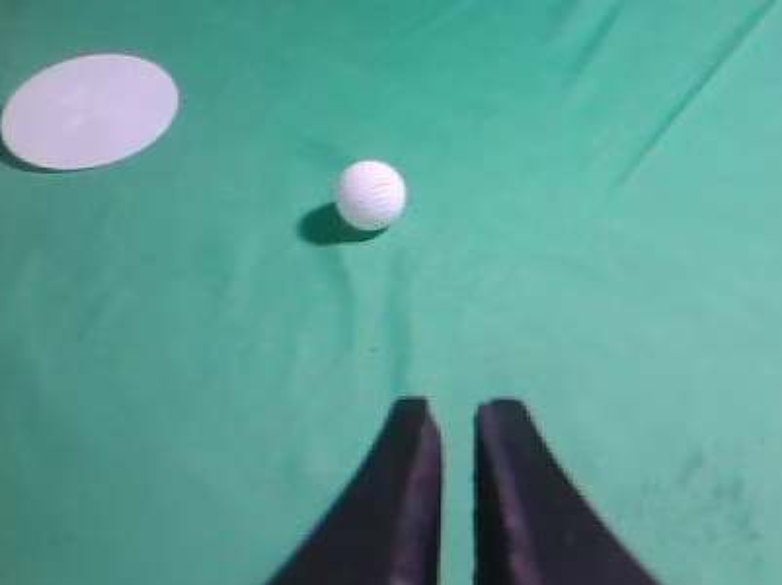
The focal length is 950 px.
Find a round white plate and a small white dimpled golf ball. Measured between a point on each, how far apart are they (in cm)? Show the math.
Round white plate: at (86, 112), depth ≈ 67.3 cm
Small white dimpled golf ball: at (371, 194), depth ≈ 53.1 cm
Difference in the image plane ≈ 21.9 cm
Depth difference = 67.3 - 53.1 = 14.2 cm
Straight-line distance = √(difference in the image plane² + depth difference²) = √(21.9² + 14.2²) = 26.1 cm
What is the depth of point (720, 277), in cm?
49.3
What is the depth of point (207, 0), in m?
0.79
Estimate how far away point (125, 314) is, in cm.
52.6
